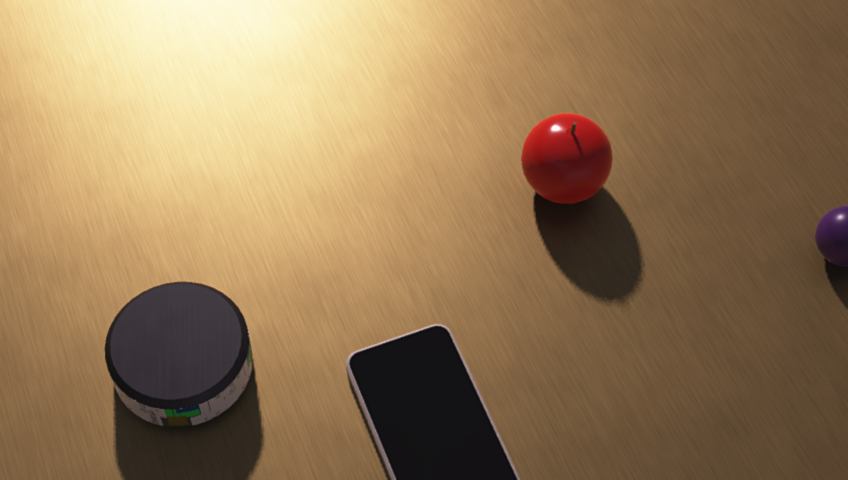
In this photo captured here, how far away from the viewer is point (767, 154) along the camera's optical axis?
0.855m

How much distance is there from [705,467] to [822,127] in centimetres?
28.3

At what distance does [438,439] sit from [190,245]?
212mm

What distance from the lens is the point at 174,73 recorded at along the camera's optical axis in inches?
34.46

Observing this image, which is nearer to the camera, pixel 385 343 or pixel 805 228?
pixel 385 343

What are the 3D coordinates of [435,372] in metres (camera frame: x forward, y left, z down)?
(0.746, -0.007, 0.081)

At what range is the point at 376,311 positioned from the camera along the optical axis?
777 millimetres

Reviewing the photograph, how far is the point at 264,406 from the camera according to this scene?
2.425ft

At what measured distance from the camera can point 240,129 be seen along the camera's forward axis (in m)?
0.850

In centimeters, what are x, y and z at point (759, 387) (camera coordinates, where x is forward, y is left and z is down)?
(75.8, -20.9, 9.2)

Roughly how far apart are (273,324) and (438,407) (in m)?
0.120

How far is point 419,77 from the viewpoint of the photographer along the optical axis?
881mm

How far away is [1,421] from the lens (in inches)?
28.67

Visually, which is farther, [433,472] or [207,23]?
[207,23]

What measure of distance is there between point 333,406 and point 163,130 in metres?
0.243

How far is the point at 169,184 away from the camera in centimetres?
82.4

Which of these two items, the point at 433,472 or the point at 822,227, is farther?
the point at 822,227
